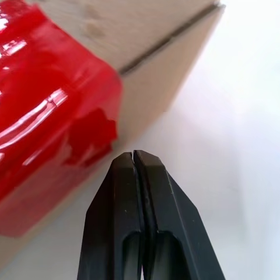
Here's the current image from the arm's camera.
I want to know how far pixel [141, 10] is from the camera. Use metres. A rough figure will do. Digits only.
0.07
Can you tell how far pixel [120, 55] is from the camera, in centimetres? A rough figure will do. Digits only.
6
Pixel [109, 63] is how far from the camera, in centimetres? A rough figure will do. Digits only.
6
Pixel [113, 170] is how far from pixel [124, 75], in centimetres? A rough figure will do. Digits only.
3
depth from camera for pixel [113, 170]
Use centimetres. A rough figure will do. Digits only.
7
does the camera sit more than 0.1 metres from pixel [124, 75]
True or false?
false
